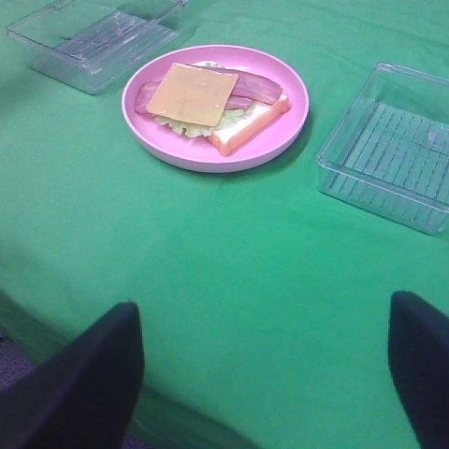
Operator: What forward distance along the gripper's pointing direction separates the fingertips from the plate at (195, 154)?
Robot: About 37.3 cm.
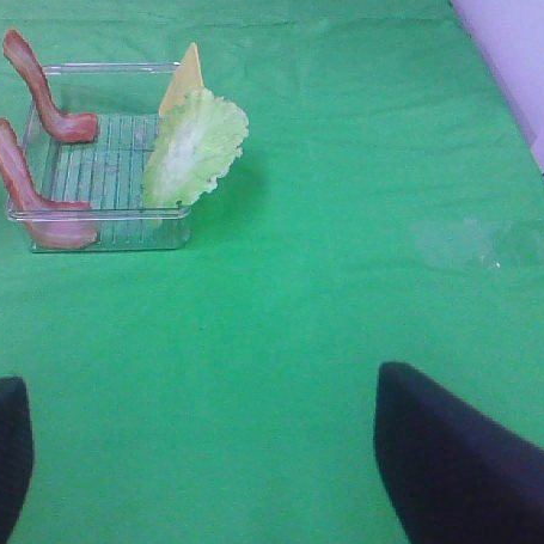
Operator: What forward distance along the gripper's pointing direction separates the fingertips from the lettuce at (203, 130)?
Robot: About 35.4 cm.
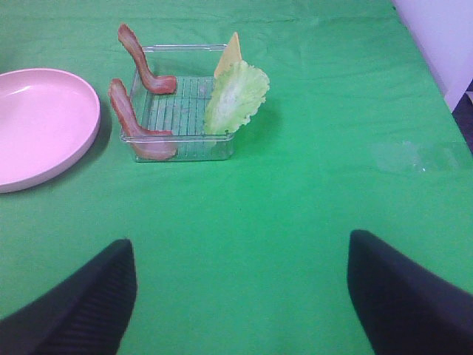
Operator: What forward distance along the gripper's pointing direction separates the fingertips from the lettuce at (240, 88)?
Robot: About 35.2 cm.
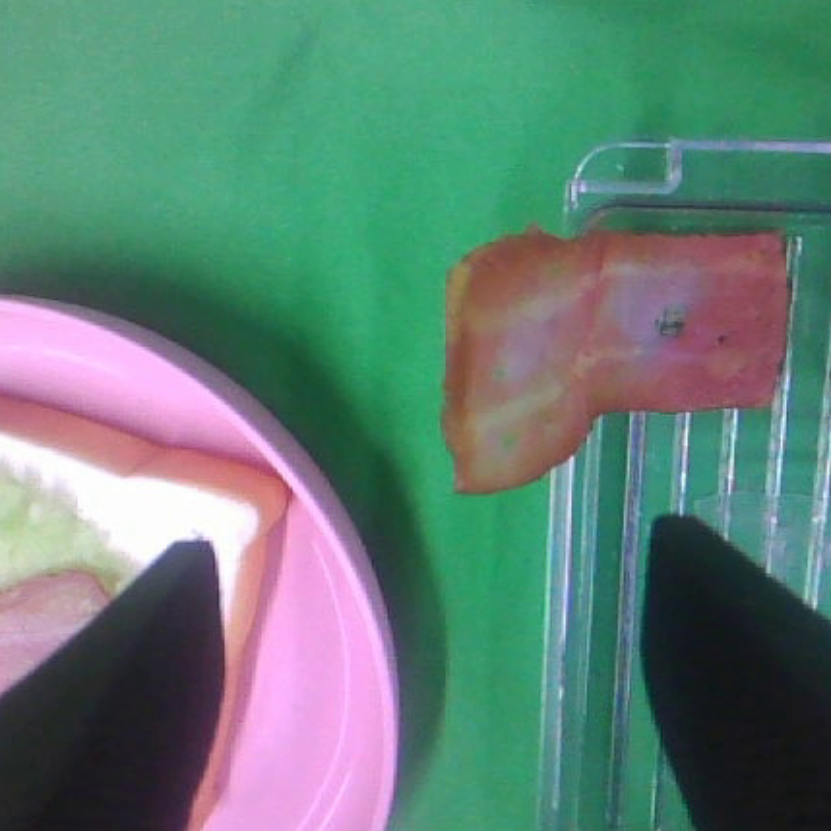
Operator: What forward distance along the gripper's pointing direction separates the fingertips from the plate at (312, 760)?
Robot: About 11.4 cm.
